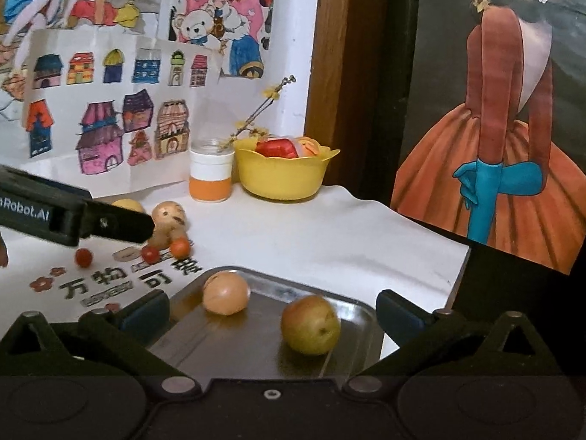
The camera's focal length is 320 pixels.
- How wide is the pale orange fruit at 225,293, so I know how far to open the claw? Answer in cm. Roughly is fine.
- 5 cm
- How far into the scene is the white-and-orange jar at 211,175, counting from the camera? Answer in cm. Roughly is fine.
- 57 cm
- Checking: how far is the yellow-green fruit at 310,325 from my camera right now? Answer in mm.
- 249 mm
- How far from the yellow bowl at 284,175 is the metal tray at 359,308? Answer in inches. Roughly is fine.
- 12 in
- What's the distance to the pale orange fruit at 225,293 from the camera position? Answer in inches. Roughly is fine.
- 12 in
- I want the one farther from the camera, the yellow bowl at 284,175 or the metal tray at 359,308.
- The yellow bowl
